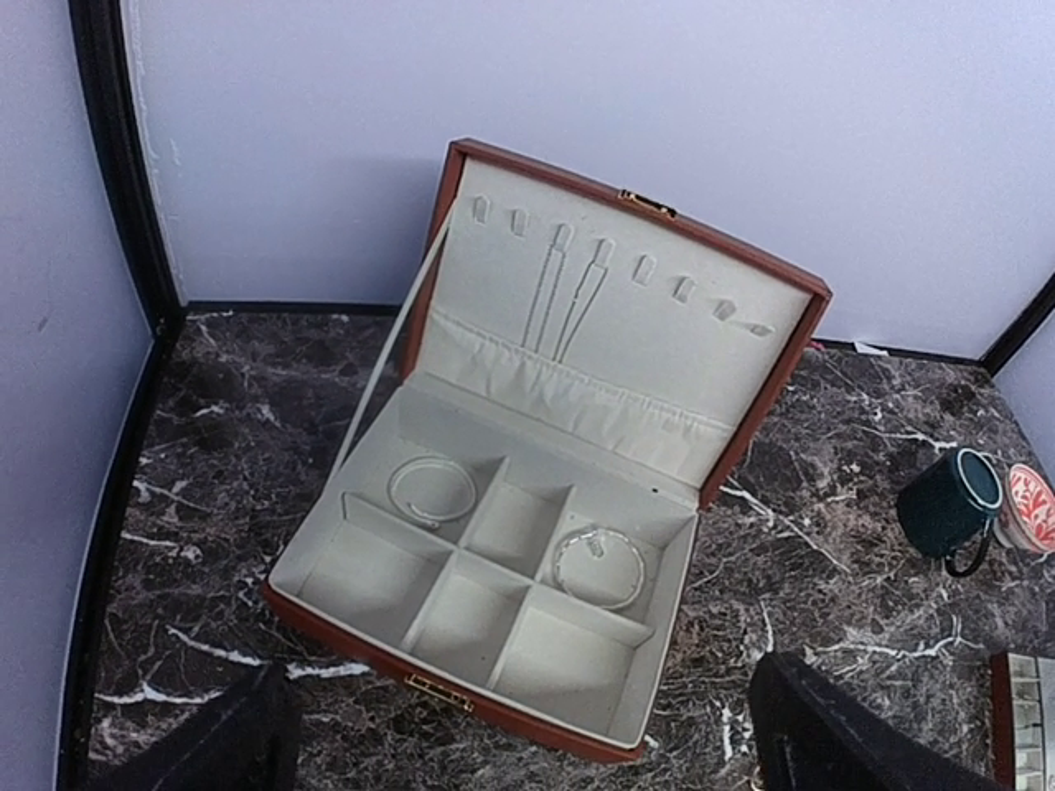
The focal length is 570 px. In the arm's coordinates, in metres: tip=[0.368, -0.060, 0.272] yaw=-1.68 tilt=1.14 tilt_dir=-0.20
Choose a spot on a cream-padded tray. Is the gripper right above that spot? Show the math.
Cream-padded tray: at (464, 600)
Spot straight below the gripper: (436, 770)
Offset right in the picture: about 0.012 m
Offset up in the picture: about 0.113 m
Picture right, in the arm's axes = (cos(yaw), sin(yaw)) = (cos(-1.68), sin(-1.68)) = (-0.109, -0.994)
Picture up, in the arm's axes = (-sin(yaw), cos(yaw)) = (0.994, -0.109)
Move = offset right * picture right + offset up * picture up = 0.012 * (-0.109, -0.994) + 0.113 * (0.994, -0.109) = (0.111, -0.024) m
Target = tip + move = (0.368, -0.060) + (0.111, -0.024) = (0.479, -0.084) m
Length of the move = sqrt(0.111^2 + (-0.024)^2) = 0.114 m
Lined up (within 0.02 m)? 0.114 >= 0.02, so no
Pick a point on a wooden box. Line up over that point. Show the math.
Wooden box: at (473, 561)
Spot straight below the gripper: (436, 770)
Offset right in the picture: about 0.014 m
Offset up in the picture: about 0.128 m
Picture right, in the arm's axes = (cos(yaw), sin(yaw)) = (cos(-1.68), sin(-1.68)) = (-0.109, -0.994)
Picture up, in the arm's axes = (-sin(yaw), cos(yaw)) = (0.994, -0.109)
Move = offset right * picture right + offset up * picture up = 0.014 * (-0.109, -0.994) + 0.128 * (0.994, -0.109) = (0.126, -0.028) m
Target = tip + move = (0.368, -0.060) + (0.126, -0.028) = (0.494, -0.088) m
Length of the move = sqrt(0.126^2 + (-0.028)^2) = 0.129 m
Already lined up (within 0.02 m)? 0.129 >= 0.02, so no
